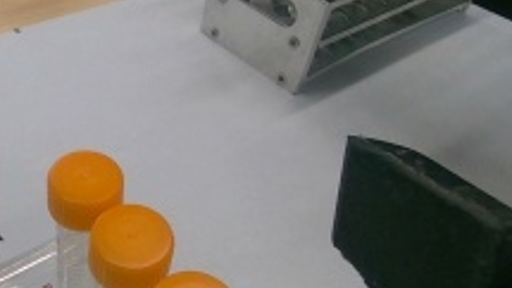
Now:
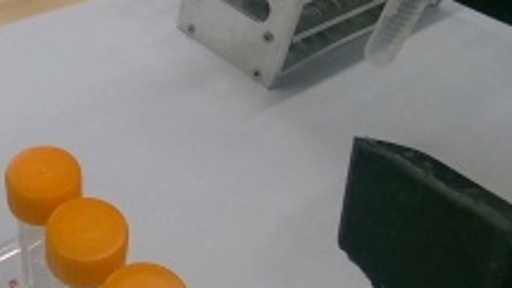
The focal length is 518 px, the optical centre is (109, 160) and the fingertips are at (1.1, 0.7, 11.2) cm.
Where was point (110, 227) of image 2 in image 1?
[156, 234]
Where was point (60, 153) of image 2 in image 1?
[102, 158]
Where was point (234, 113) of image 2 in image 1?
[260, 117]
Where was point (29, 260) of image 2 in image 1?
[63, 265]
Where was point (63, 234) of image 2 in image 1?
[108, 240]
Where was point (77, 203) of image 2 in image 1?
[121, 209]
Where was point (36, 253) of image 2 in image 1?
[69, 258]
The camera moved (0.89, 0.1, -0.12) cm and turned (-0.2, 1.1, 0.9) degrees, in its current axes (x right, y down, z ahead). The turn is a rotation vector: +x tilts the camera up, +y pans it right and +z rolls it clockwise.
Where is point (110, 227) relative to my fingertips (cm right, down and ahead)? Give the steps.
Same point in image 1: (156, 234)
Lens distortion: small
With the camera's turn undone = (156, 234) rotated by (0.2, -1.1, -0.9) degrees = (147, 231)
Disparity in x = 147 - 110 = 37 px
Pixels from centre = 147 - 109 = 38 px
Depth = (focal length * move right - pixels from centre * move ahead) / disparity = (518 * 0.89 - 38 * (-0.12)) / 37 = (461.02 - (-4.56)) / 37 = 465.58 / 37 = 12.6 cm
Right of the camera = (x - centre x) * depth / focal length = (110 - 109) * 12.6 / 518 = 0.0 cm
Down from the camera = (y - centre y) * depth / focal length = (227 - 160) * 12.6 / 518 = 1.6 cm
Offset = (right, down, depth) - fingertips = (0.0, 1.6, 12.6) - (1.1, 0.7, 11.2) = (-1.1, 0.9, 1.4) cm
Between the fingers? maybe
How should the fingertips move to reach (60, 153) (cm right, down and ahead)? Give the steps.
Same point in image 1: (102, 158)
Lens distortion: small
With the camera's turn undone = (102, 158) rotated by (0.2, -1.1, -0.9) degrees = (92, 156)
Disparity in x = 92 - 60 = 32 px
Pixels from centre = 92 - 109 = -17 px
Depth = (focal length * move right - pixels from centre * move ahead) / disparity = (518 * 0.89 - (-17) * (-0.12)) / 32 = (461.02 - 2.04) / 32 = 458.98 / 32 = 14.3 cm
Right of the camera = (x - centre x) * depth / focal length = (60 - 109) * 14.3 / 518 = -1.4 cm
Down from the camera = (y - centre y) * depth / focal length = (153 - 160) * 14.3 / 518 = -0.2 cm
Offset = (right, down, depth) - fingertips = (-1.4, -0.2, 14.3) - (1.1, 0.7, 11.2) = (-2.5, -0.9, 3.1) cm
Between the fingers? no
